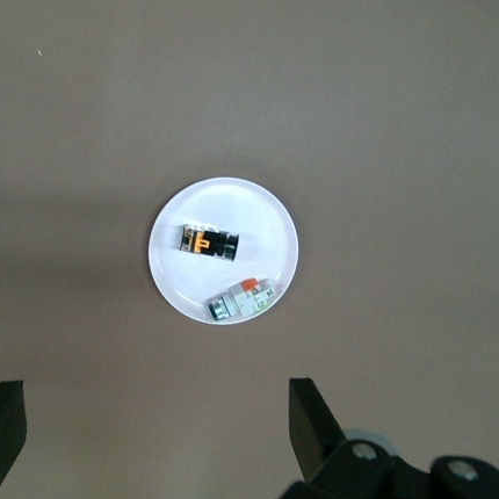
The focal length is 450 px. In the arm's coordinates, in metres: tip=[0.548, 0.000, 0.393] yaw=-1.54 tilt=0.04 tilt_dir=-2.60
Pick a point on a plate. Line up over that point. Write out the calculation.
Plate: pixel (236, 205)
Going straight down, the gripper lands at: (168, 226)
Offset right in the picture: about 0.084 m
Offset up in the picture: about 0.023 m
Picture right, in the arm's axes = (cos(yaw), sin(yaw)) = (cos(-1.54), sin(-1.54)) = (0.031, -1.000)
Picture up, in the arm's axes = (-sin(yaw), cos(yaw)) = (1.000, 0.031)
Move = offset right * picture right + offset up * picture up = 0.084 * (0.031, -1.000) + 0.023 * (1.000, 0.031) = (0.026, -0.083) m
New position = tip + move = (0.548, 0.000) + (0.026, -0.083) = (0.574, -0.083) m
Length of the move = sqrt(0.026^2 + (-0.083)^2) = 0.087 m
Lined up before the move (within 0.02 m)? 0.087 >= 0.02, so no
